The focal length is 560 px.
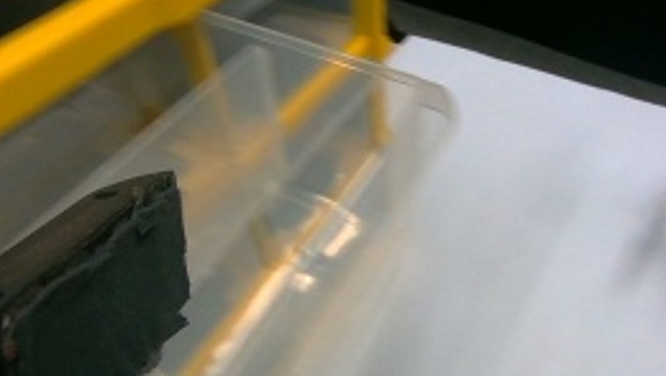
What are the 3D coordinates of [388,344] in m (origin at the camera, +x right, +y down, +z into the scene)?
(0.044, 0.121, 0.430)

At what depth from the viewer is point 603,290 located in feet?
1.45

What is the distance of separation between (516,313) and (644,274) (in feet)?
0.40

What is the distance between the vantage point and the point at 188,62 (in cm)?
24.3

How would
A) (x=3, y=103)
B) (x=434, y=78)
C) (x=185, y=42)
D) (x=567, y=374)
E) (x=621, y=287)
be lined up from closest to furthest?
(x=3, y=103)
(x=185, y=42)
(x=567, y=374)
(x=621, y=287)
(x=434, y=78)

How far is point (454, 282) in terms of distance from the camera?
1.516 feet

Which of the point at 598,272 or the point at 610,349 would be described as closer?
the point at 610,349

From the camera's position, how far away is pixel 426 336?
431mm

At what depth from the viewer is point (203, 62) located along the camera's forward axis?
0.781 ft

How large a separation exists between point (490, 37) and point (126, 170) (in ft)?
5.58

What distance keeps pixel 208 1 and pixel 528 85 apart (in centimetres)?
49.8

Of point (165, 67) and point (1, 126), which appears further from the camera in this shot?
point (165, 67)

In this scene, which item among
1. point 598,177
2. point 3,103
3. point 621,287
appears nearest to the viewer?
point 3,103

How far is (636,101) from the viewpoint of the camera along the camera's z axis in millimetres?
591

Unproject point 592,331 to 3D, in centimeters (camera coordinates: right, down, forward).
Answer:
(20.5, 11.4, 41.9)

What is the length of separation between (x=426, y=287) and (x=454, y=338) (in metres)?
0.05

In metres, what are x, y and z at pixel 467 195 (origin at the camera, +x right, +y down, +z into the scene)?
(0.130, 0.007, 0.525)

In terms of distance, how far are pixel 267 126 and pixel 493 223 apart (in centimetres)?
32.3

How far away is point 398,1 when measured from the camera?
5.894 feet

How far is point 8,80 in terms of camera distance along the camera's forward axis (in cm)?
17.0

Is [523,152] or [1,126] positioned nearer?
[1,126]

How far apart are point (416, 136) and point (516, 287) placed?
0.31 meters

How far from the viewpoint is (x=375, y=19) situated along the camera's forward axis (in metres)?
0.33
